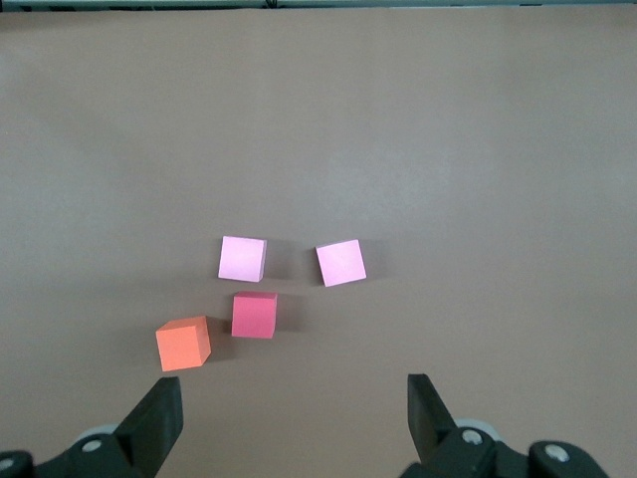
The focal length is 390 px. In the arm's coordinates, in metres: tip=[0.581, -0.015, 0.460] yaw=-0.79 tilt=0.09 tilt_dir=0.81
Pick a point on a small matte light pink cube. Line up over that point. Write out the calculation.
Small matte light pink cube: at (339, 259)
Where the gripper would land: (312, 269)
Gap right in the image ≈ 0.042 m
Gap up in the image ≈ 0.021 m
Image right, in the arm's axes = (cos(yaw), sin(yaw)) = (cos(-0.79), sin(-0.79)) = (0.704, -0.710)
Image up, in the arm's axes = (-sin(yaw), cos(yaw)) = (0.710, 0.704)
Move = gap right · image right + gap up · image up = 0.042 · (0.704, -0.710) + 0.021 · (0.710, 0.704) = (0.044, -0.015) m
New position = tip + move = (0.581, -0.015) + (0.044, -0.015) = (0.625, -0.030) m
Length of the move = √(0.044² + (-0.015)²) = 0.046 m
Lined up to begin with (within 0.02 m)? 0.046 ≥ 0.02, so no
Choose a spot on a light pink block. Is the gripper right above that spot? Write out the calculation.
Light pink block: at (242, 263)
Where the gripper would land: (312, 269)
Gap right in the image ≈ -0.102 m
Gap up in the image ≈ 0.017 m
Image right, in the arm's axes = (cos(yaw), sin(yaw)) = (cos(-0.79), sin(-0.79)) = (0.704, -0.710)
Image up, in the arm's axes = (-sin(yaw), cos(yaw)) = (0.710, 0.704)
Move = gap right · image right + gap up · image up = -0.102 · (0.704, -0.710) + 0.017 · (0.710, 0.704) = (-0.060, 0.084) m
New position = tip + move = (0.581, -0.015) + (-0.060, 0.084) = (0.521, 0.069) m
Length of the move = √((-0.060)² + 0.084²) = 0.103 m
Lined up (within 0.02 m)? 0.103 ≥ 0.02, so no
